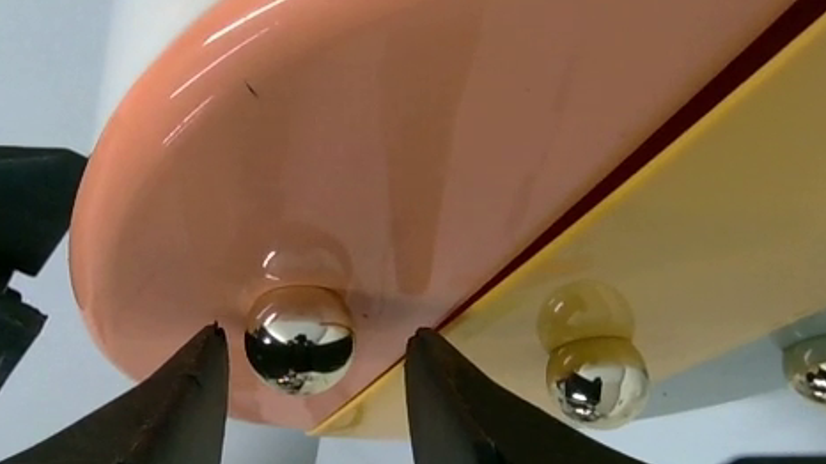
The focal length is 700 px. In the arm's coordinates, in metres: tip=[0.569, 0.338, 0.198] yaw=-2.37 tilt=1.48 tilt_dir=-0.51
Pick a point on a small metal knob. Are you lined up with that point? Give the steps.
Small metal knob: at (300, 326)
Where the gripper would land if lowered straight down: (489, 354)
Offset right in the image: about 0.016 m (measured parallel to the ground, though from here the point appears left of the landing spot)
Offset up in the image: about -0.002 m
Image right, in the arm's axes = (cos(yaw), sin(yaw)) = (cos(-2.37), sin(-2.37)) = (-0.717, -0.697)
Image up, in the arm's axes = (-sin(yaw), cos(yaw)) = (0.697, -0.717)
Move = offset right * image right + offset up * image up = 0.016 * (-0.717, -0.697) + (-0.002) * (0.697, -0.717) = (-0.013, -0.010) m
Goal = tip + move = (0.569, 0.338) + (-0.013, -0.010) = (0.556, 0.328) m
Distance to move = sqrt((-0.013)^2 + (-0.010)^2) = 0.016 m
Lined up (within 0.02 m)? 0.016 < 0.02, so yes
